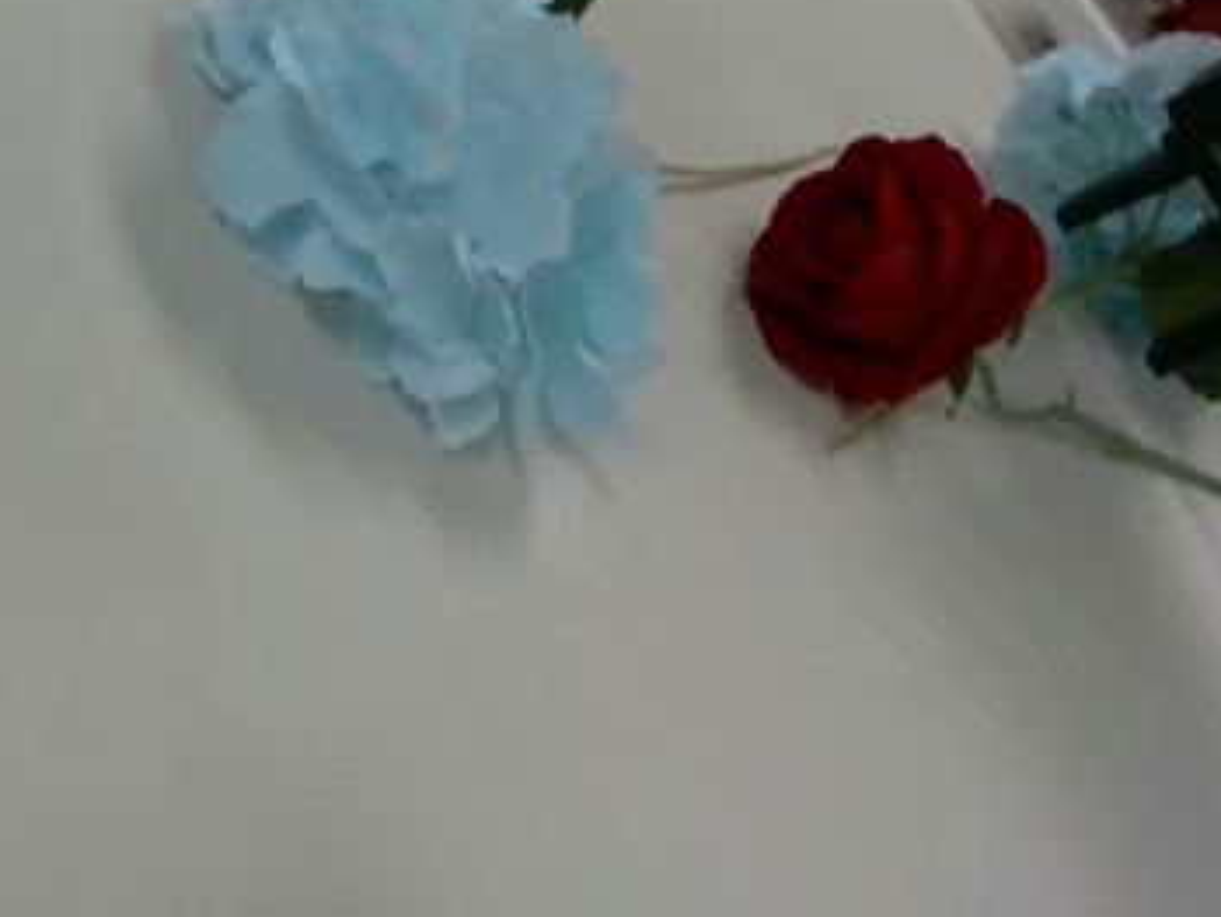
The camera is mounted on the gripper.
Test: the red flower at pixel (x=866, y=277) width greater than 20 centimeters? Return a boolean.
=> False
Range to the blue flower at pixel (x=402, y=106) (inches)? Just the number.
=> 12.5
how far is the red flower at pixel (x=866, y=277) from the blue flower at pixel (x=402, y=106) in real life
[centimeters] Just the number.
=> 16.9
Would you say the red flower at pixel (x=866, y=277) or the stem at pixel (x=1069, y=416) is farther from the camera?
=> stem
